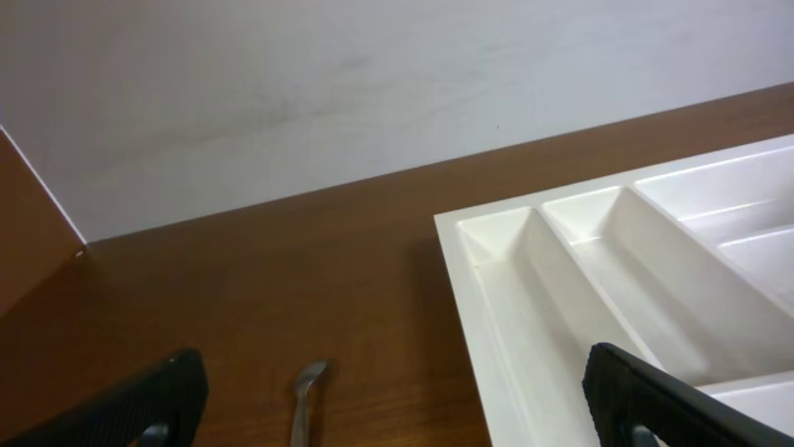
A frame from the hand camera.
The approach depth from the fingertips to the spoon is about 0.17 m.
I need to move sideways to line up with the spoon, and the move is 0.07 m left.
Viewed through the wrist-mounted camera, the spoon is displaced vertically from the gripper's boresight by 0.17 m down.
